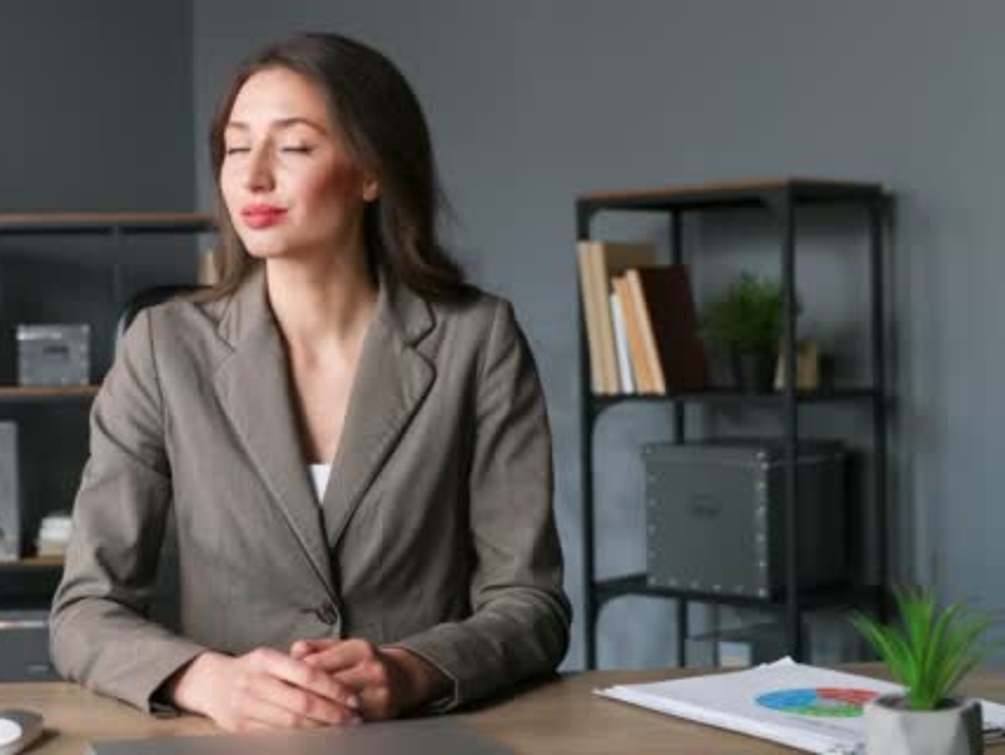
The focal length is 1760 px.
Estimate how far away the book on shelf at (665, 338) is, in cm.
372.3
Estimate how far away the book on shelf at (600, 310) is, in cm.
379.1
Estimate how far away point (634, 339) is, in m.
3.729
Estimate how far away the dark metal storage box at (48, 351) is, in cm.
438.7
